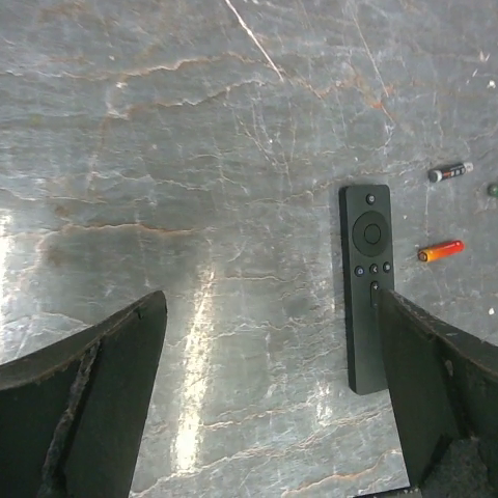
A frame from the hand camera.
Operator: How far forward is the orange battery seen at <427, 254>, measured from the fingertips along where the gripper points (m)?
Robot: Approx. 0.120m.
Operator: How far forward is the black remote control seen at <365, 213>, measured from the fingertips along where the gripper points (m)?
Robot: Approx. 0.121m.
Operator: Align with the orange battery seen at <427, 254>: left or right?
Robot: Right, as far as I can tell.
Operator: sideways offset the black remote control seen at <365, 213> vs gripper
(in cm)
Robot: Around 6.5cm right.
